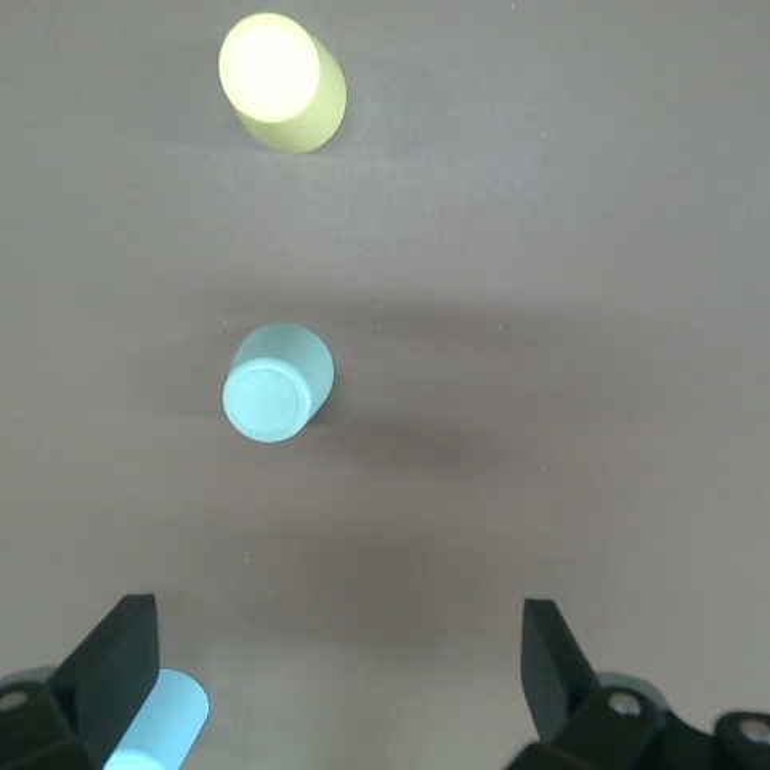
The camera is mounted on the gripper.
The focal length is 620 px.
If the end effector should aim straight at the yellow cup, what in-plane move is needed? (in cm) left by 5; up by 21
